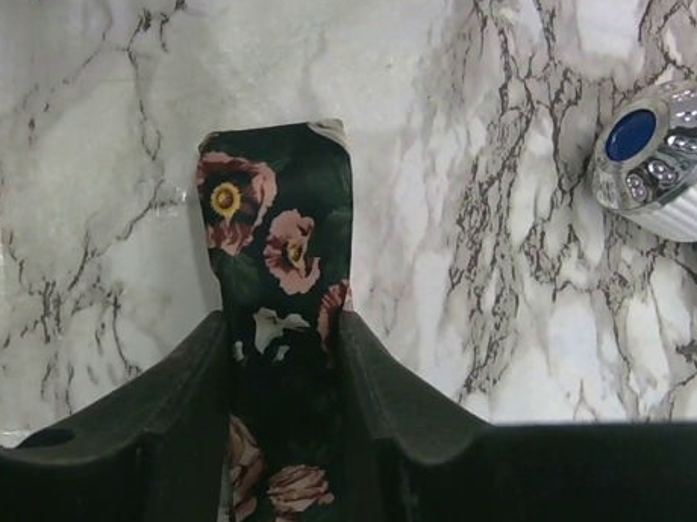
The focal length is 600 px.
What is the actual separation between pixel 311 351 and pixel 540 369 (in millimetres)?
74

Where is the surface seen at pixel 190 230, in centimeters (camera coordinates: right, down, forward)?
(-4.1, -0.8, 15.2)

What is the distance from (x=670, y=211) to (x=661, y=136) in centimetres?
1.9

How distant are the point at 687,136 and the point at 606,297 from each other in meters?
0.054

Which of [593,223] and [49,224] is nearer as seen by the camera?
[49,224]

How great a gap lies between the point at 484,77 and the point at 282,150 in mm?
74

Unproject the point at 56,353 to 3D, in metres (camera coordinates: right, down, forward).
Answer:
(-0.072, 0.023, 0.142)

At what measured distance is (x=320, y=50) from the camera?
0.533ft

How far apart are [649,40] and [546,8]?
3.7cm

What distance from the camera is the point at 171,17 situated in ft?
0.498

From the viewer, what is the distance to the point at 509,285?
17.6 cm

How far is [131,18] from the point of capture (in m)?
0.149

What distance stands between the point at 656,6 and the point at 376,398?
0.172 metres

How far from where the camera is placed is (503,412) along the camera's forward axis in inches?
6.83

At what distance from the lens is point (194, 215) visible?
152mm

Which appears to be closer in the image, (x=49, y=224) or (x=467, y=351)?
(x=49, y=224)

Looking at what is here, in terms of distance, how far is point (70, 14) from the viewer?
0.145 meters

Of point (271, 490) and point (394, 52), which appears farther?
point (394, 52)

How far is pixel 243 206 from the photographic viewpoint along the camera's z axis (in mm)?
134

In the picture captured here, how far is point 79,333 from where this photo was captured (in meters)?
0.143

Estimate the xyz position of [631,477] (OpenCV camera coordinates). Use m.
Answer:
(0.015, 0.012, 0.034)
